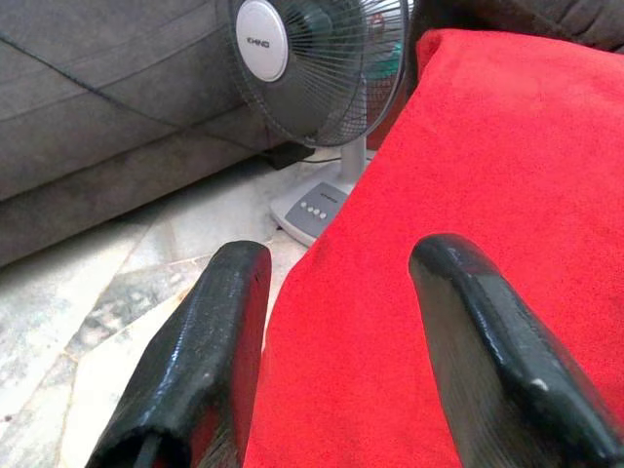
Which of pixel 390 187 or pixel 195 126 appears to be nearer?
pixel 390 187

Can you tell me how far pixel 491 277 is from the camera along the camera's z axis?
0.076 metres

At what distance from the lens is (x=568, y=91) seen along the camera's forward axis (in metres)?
0.261

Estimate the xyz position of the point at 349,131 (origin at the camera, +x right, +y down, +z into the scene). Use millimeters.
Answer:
(50, -151, 575)

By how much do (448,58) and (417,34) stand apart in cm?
10.2

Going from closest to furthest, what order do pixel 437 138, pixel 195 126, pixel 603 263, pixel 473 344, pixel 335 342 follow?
pixel 473 344 → pixel 603 263 → pixel 437 138 → pixel 335 342 → pixel 195 126

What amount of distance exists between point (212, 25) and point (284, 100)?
0.753 feet

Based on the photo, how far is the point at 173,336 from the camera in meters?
0.062

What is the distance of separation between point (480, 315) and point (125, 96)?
27.22 inches

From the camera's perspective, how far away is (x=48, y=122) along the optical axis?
1.926 ft

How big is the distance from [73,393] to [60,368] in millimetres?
58

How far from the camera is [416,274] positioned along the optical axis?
10.4cm

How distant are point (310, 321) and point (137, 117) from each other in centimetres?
48.5

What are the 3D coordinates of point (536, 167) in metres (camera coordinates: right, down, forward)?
(0.148, -0.045, 0.262)

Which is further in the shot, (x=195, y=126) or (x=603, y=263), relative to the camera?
(x=195, y=126)

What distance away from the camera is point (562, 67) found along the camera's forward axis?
0.884 ft

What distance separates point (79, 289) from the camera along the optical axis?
754mm

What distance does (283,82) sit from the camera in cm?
53.2

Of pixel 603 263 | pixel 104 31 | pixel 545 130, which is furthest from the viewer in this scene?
pixel 104 31

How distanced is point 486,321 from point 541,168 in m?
0.237

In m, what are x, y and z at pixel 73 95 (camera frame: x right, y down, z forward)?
(-0.362, -0.210, 0.589)

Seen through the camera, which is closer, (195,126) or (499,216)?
(499,216)

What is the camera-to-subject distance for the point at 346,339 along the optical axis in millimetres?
354
